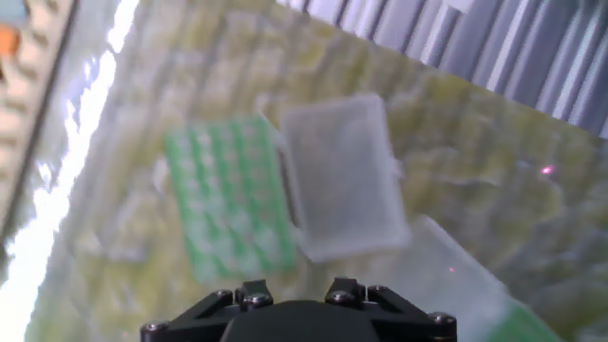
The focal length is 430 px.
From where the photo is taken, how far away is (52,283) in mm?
480

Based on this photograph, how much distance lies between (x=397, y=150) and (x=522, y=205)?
151mm

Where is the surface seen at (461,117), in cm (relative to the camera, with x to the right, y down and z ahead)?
(17.0, -5.5, 47.5)

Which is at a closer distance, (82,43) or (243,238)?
(243,238)

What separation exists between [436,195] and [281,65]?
22.4 centimetres

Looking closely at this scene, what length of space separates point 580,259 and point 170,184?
462 mm

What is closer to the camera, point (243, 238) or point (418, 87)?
point (243, 238)

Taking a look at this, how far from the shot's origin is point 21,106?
47.0 cm

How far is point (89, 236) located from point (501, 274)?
1.502 ft

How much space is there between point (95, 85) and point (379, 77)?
31.4 centimetres

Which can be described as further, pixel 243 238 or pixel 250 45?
pixel 250 45

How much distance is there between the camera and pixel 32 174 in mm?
476

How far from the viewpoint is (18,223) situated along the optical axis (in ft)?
1.560

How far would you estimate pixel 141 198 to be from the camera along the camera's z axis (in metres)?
0.479

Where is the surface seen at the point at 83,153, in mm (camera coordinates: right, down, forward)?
(-248, -15, 479)

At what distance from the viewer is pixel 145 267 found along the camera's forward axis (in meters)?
0.480

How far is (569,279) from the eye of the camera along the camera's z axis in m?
0.476

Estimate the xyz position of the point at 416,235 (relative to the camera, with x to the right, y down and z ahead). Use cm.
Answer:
(12.2, 7.6, 47.7)

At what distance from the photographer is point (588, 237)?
47.6 cm

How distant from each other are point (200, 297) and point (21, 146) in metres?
0.257

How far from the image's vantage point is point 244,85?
0.476m
